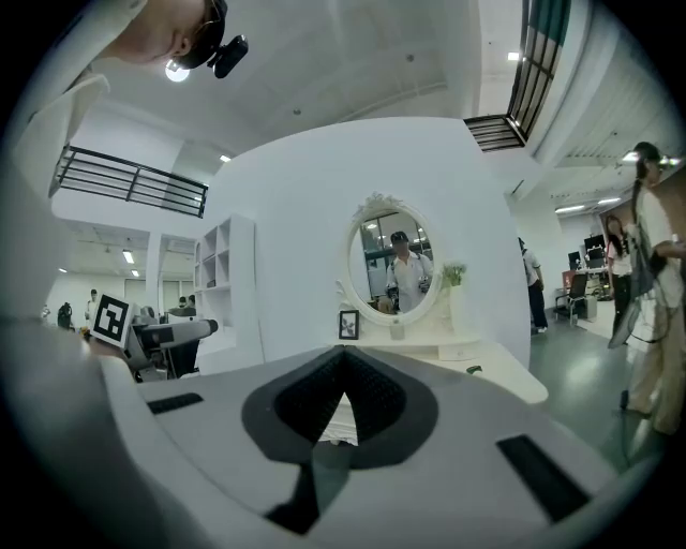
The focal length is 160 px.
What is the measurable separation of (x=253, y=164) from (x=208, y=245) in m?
1.18

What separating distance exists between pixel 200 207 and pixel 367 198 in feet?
12.78

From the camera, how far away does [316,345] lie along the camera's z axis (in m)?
1.05

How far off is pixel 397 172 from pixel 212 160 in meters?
5.08

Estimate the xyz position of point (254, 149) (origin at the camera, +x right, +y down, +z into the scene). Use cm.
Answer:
(-130.8, -173.3, 182.1)

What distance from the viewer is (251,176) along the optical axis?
1.71 metres

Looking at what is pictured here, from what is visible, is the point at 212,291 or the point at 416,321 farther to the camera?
the point at 212,291

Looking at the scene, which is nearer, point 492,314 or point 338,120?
point 492,314

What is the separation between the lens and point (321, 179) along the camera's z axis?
3.719 ft

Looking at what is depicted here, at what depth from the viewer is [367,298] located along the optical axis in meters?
0.91

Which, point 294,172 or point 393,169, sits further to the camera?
point 294,172

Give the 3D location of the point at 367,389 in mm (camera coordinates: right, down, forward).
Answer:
(12, 68, 80)

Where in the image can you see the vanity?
[504, 375]

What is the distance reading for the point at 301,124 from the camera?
3897mm

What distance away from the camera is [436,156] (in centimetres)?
75.8

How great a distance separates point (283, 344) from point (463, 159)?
1.79m

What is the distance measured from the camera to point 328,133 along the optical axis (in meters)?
1.17

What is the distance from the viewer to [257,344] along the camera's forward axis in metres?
1.32
